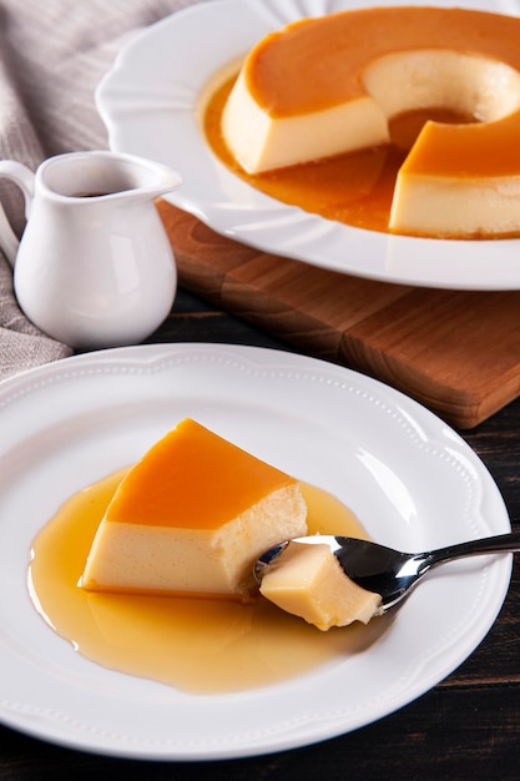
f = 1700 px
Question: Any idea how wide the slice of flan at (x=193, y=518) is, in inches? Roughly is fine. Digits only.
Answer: 3

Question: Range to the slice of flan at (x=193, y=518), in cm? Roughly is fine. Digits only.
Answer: 60

